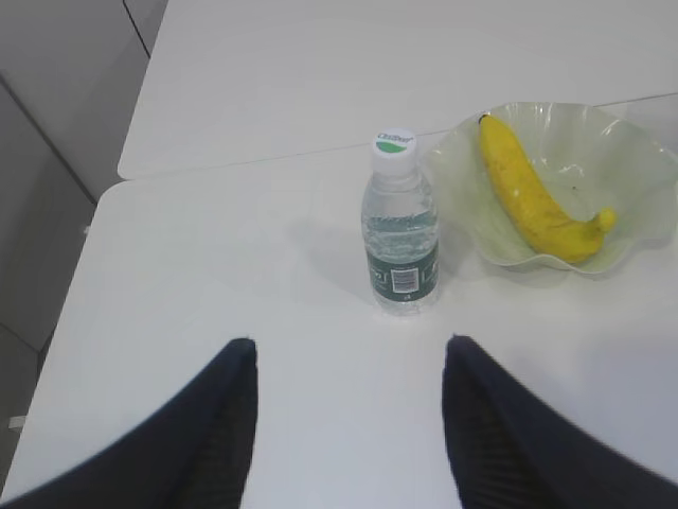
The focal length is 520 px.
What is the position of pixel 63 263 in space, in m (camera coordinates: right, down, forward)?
(-0.670, 0.064, 1.273)

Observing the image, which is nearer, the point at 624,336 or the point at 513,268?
the point at 624,336

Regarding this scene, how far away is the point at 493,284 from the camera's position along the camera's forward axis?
45.6 centimetres

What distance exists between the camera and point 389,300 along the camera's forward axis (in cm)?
43.1

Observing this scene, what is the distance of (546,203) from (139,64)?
96.8 centimetres

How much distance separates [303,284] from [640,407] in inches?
11.11

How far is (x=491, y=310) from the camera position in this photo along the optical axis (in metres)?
0.440

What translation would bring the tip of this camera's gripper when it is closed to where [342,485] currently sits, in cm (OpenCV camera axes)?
(0.0, 14.1, 24.7)

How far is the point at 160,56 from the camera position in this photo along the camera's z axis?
0.808 meters

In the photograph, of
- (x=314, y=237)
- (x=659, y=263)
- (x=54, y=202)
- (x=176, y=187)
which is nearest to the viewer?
(x=659, y=263)

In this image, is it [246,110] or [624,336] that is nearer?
[624,336]

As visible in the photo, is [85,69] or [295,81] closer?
[295,81]

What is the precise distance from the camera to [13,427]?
1.008 m

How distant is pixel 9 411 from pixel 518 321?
3.447ft

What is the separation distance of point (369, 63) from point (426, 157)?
255mm

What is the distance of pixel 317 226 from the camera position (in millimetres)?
532

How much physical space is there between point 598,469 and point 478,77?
2.098 ft

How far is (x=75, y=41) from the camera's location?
3.534 ft

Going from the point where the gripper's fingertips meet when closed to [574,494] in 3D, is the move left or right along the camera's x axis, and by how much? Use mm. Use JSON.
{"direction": "right", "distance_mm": 26}

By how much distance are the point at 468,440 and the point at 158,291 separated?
1.495 ft

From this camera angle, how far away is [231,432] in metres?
0.097

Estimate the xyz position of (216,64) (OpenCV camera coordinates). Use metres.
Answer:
(-0.180, -0.253, 0.768)

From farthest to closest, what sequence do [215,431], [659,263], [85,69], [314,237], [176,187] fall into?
[85,69] > [176,187] > [314,237] > [659,263] > [215,431]

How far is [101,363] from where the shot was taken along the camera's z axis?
0.465 m

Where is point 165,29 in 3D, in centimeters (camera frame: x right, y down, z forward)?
(-28.6, -34.2, 86.4)

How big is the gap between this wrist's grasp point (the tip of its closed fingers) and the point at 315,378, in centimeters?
31.4

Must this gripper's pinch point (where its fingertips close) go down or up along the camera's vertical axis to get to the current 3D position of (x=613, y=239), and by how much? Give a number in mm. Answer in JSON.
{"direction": "up", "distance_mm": 30}
